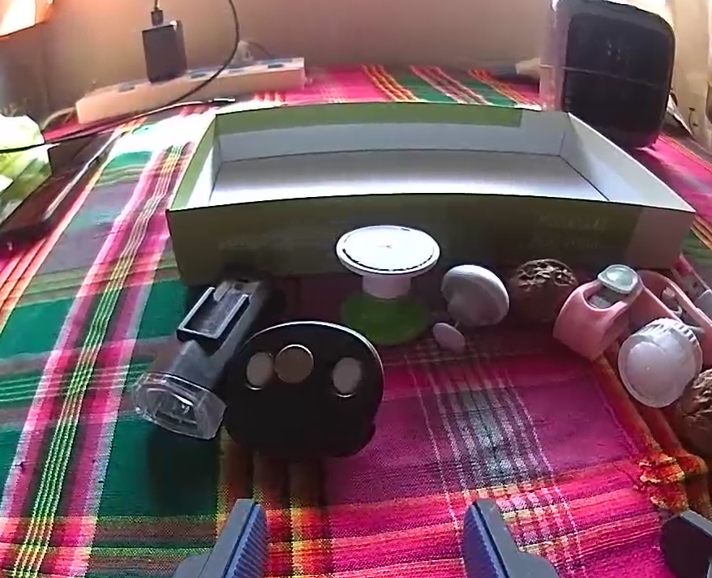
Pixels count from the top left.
Prompt: Which lies at the greater depth: the point at (226,122) or the point at (632,106)?
Response: point at (632,106)

Prompt: How far would I have to move to get from the point at (243,382) to the point at (396,271) in a straight line (mm)? A rough figure will do. Just the number.
Response: 57

Prompt: In terms of distance from the camera, does the point at (117,363) exceed the point at (585,561)? True or false?
Response: True

Prompt: So how far away from us is the point at (396,271) in this picture (mm)? A rough figure will do. Just the number.
Response: 156

